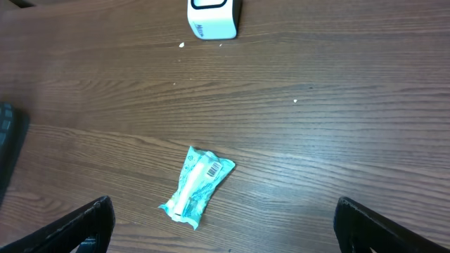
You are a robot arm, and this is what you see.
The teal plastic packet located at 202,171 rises 46 millimetres from the table.
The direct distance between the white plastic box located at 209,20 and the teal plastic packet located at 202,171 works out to 270 millimetres.
